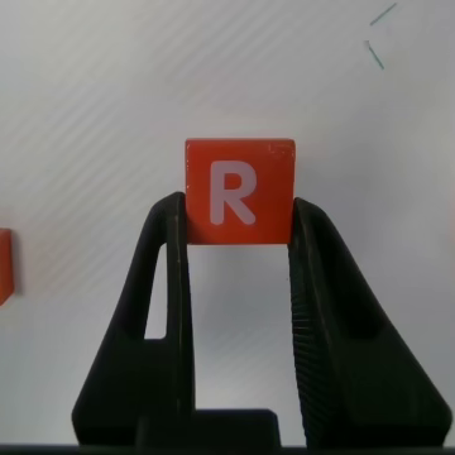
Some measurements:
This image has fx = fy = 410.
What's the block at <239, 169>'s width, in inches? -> Somewhere near 1.1 in.
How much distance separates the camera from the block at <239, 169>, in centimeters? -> That's 10.9 cm.
